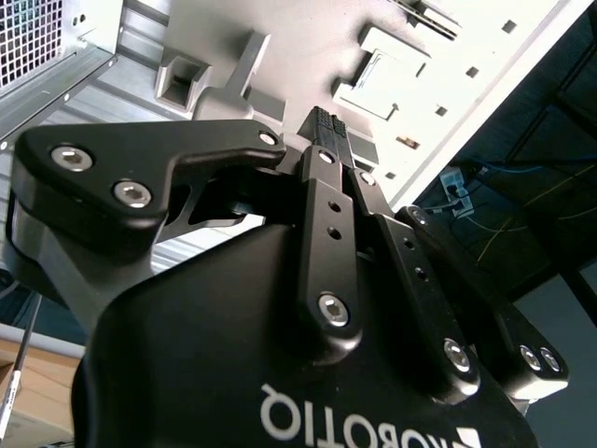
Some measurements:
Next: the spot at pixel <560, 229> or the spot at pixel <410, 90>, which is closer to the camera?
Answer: The spot at pixel <410, 90>.
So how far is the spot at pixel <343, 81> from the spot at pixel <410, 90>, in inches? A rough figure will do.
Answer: ~2 inches.
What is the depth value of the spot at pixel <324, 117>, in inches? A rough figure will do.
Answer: ~7 inches.
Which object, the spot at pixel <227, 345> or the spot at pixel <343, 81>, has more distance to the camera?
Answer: The spot at pixel <343, 81>.
